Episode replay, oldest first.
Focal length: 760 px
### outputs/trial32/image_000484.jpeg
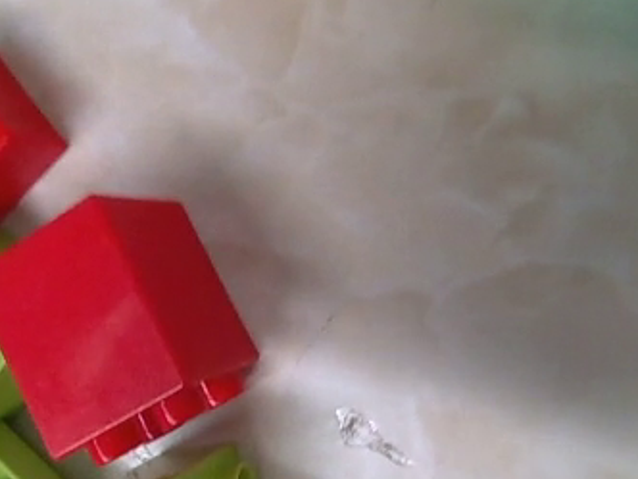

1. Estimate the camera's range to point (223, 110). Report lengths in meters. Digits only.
0.163
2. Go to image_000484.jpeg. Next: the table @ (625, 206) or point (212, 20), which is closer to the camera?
table @ (625, 206)
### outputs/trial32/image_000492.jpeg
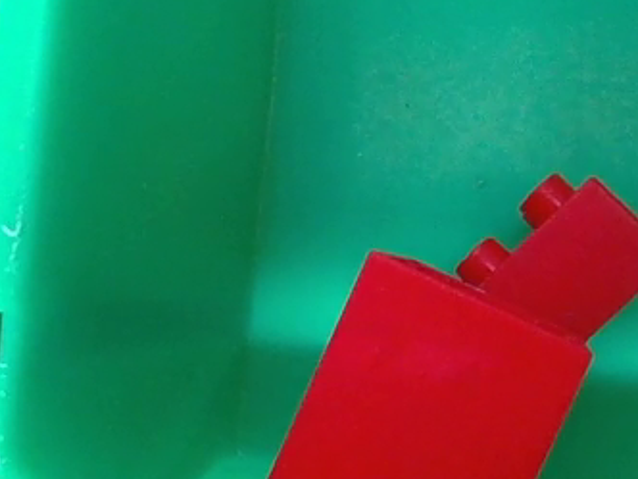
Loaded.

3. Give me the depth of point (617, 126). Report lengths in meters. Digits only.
0.152
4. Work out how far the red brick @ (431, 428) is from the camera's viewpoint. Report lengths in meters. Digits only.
0.101
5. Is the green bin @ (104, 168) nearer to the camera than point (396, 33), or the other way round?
green bin @ (104, 168)
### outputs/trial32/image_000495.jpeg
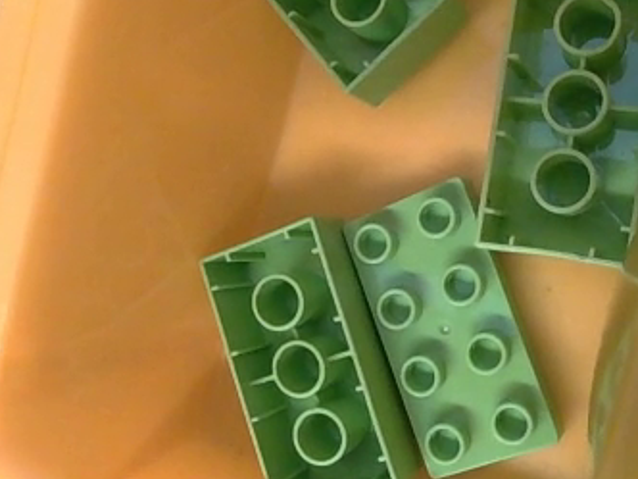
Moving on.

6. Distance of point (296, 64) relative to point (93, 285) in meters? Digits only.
0.079
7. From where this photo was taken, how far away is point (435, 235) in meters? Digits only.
0.168
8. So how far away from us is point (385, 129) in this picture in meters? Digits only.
0.187
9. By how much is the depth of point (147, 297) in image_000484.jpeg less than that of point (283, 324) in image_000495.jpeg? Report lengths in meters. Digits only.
0.040
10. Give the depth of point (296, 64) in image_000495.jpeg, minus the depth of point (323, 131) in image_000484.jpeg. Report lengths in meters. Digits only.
0.040
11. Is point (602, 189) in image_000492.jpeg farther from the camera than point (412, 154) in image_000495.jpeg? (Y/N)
N
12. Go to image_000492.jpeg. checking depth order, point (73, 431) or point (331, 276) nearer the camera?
point (73, 431)
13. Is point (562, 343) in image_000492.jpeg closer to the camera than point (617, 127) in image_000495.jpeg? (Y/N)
Y
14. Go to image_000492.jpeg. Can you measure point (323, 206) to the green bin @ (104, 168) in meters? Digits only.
0.063
